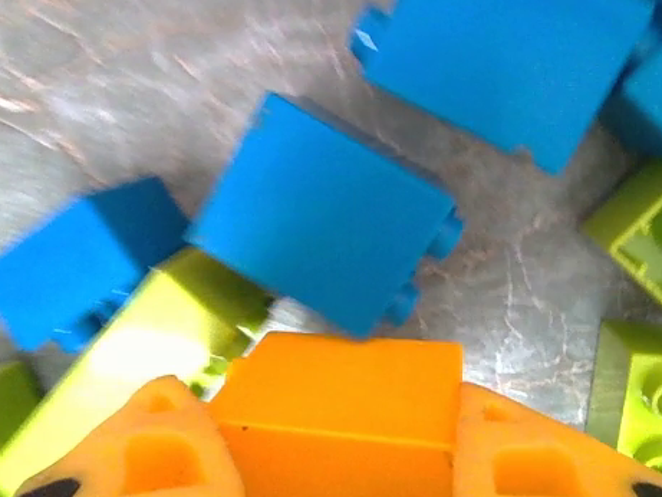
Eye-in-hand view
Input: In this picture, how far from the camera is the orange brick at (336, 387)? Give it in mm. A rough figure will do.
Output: The orange brick at (336, 387) sits about 86 millimeters away.
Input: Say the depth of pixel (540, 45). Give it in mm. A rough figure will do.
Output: The camera is 88 millimeters from pixel (540, 45).
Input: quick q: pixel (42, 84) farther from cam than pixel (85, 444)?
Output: yes
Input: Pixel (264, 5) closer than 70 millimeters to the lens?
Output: no
